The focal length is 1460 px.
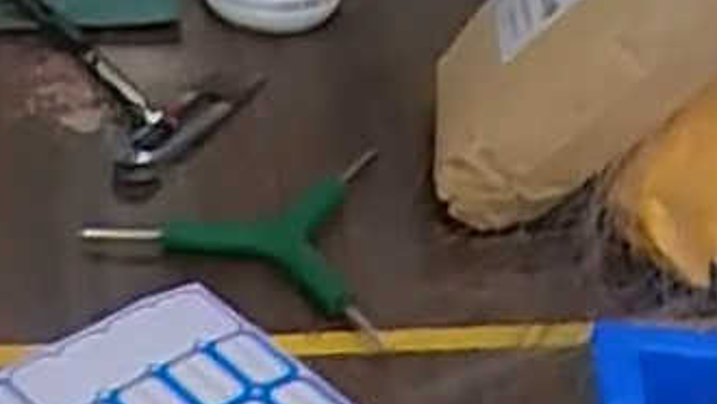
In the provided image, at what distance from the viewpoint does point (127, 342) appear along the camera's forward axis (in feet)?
1.603

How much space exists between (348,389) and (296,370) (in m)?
0.018

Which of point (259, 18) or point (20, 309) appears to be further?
point (259, 18)

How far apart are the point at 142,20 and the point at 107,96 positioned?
0.279ft

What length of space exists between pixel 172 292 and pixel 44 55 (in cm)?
18.2

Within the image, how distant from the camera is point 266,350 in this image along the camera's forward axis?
0.487 m

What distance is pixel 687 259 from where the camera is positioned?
1.743 feet

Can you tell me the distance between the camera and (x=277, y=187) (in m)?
0.578

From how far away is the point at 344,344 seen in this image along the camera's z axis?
0.503 meters

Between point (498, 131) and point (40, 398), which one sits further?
point (498, 131)

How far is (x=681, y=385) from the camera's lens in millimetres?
375

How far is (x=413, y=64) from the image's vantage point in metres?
0.644

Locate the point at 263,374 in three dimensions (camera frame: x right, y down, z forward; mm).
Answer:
(-31, 56, 480)

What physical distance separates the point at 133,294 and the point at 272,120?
0.139m

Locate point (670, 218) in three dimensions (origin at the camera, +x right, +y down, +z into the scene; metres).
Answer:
(0.108, 0.005, 0.526)

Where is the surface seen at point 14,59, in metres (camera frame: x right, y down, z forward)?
(-0.155, -0.064, 0.643)

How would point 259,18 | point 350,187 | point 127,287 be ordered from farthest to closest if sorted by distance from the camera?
1. point 259,18
2. point 350,187
3. point 127,287

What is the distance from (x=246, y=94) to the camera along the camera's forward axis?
0.638 metres

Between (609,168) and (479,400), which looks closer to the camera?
(479,400)

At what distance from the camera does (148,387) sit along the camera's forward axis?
0.470 meters

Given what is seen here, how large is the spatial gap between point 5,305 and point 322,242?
12.1 cm

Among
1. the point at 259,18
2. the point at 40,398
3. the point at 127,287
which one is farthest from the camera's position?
the point at 259,18

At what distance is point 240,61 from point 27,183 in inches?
5.34
